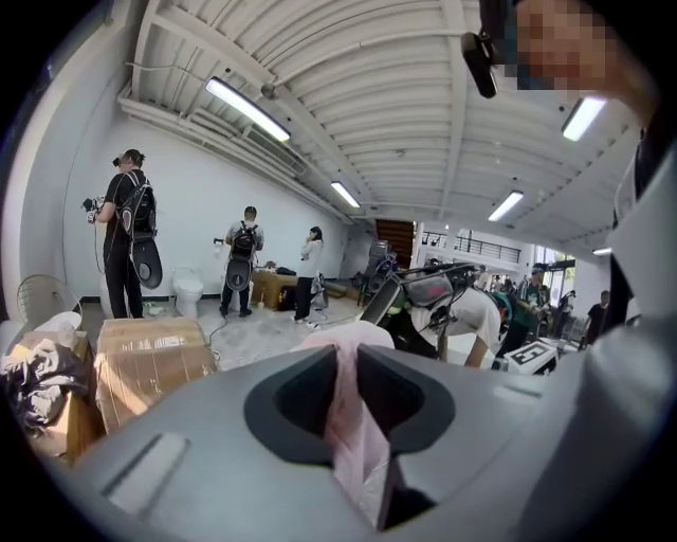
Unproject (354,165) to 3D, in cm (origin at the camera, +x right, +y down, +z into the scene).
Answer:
(23.8, -190.8, 259.4)

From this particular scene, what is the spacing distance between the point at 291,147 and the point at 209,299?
9.432ft

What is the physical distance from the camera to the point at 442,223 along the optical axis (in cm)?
345.5

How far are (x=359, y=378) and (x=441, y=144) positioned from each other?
2.598 metres

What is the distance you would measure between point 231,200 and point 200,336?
263.1 cm

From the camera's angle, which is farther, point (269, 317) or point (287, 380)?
point (269, 317)

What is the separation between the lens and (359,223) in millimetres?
5151

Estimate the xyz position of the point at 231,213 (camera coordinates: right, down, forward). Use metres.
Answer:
(-1.954, -1.007, 2.398)

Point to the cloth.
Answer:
[354, 423]

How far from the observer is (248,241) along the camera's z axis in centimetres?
196.5

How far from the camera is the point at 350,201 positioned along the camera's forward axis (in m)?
3.401

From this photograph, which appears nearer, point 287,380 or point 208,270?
point 287,380

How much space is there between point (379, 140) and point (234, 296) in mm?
3147

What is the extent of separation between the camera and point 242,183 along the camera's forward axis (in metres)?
2.413

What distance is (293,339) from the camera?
6.376 ft

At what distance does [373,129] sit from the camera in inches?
64.83

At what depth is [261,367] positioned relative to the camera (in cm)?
7.0

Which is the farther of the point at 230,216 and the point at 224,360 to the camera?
the point at 230,216
